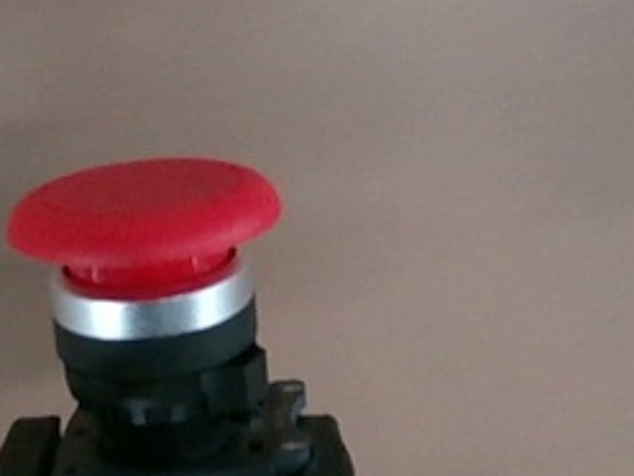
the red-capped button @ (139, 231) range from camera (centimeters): 13.4
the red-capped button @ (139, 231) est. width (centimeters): 3.6
